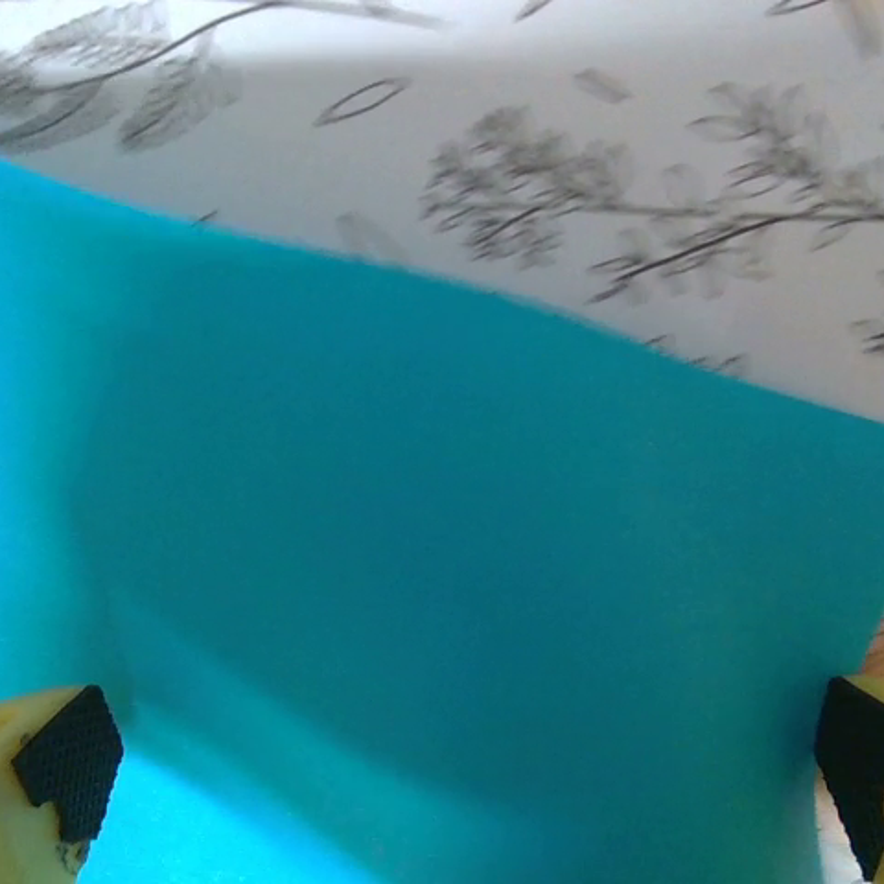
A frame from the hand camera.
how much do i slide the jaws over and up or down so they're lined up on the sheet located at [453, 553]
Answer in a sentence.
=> Lining up the fingers on the sheet located at [453, 553] means moving them 0.1 in left and 0.7 in up.
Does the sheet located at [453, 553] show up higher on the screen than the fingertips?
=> Yes.
